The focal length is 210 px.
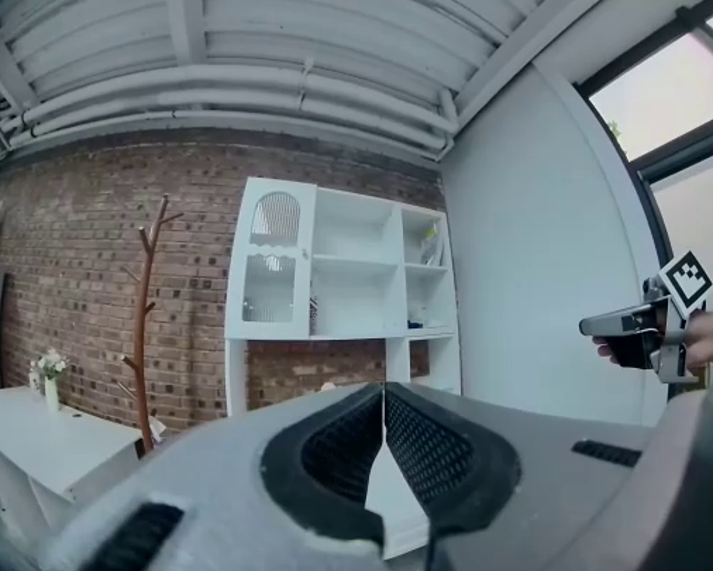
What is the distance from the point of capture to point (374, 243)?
3.905 ft

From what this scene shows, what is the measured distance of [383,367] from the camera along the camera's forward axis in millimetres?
1147

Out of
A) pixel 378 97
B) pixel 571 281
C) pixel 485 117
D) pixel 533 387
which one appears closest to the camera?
pixel 571 281

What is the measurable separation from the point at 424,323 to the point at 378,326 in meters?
0.25

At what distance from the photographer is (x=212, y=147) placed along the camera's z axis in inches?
43.48

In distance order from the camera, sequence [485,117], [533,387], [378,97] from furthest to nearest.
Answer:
[485,117], [378,97], [533,387]

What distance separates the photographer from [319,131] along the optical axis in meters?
1.30

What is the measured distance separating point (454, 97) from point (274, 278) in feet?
5.97

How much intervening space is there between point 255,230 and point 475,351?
1373 millimetres

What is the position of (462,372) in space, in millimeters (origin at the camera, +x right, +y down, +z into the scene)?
(706, 600, 1267)

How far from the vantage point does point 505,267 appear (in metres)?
1.03

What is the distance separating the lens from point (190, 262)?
3.191 ft

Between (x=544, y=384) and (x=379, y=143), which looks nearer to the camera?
(x=544, y=384)

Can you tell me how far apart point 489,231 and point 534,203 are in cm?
32.9

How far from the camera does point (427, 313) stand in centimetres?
105.7

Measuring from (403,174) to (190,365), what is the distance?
180.6 cm

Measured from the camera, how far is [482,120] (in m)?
1.14

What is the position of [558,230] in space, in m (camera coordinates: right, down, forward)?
(0.959, -0.262, 0.733)

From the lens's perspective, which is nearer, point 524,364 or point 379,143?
point 524,364

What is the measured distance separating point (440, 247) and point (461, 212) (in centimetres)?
58.6

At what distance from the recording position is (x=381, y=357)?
115.5 centimetres

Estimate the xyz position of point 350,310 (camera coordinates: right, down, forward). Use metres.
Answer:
(-0.033, 0.130, 1.084)

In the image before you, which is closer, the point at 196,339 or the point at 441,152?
the point at 196,339
